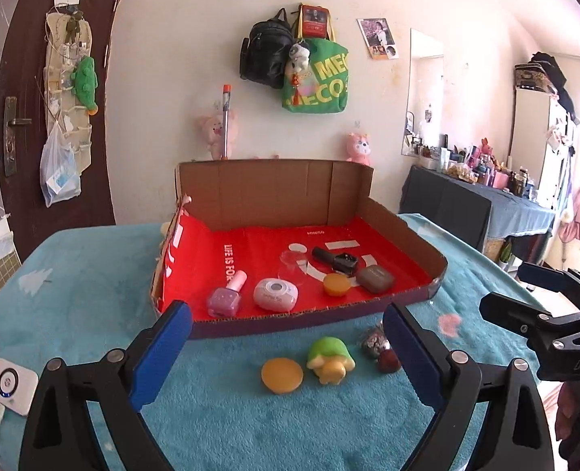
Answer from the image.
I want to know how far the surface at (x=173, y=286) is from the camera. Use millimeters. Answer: about 272 millimeters
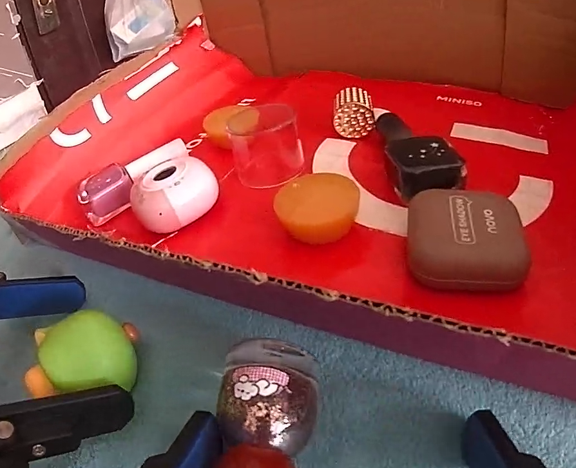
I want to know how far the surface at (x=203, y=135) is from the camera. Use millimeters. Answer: about 297 millimeters
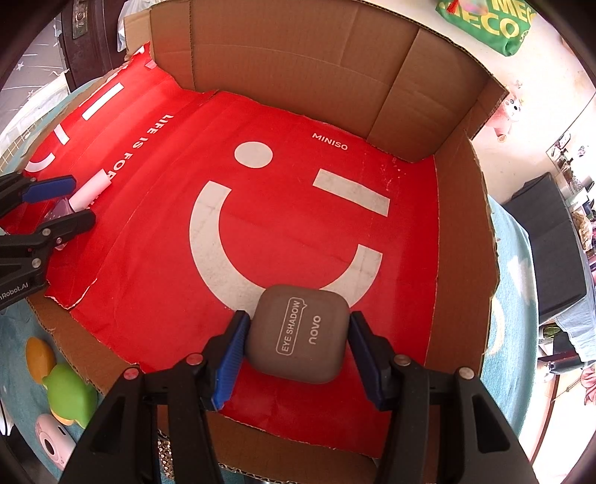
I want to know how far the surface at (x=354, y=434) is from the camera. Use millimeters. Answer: about 101 millimeters
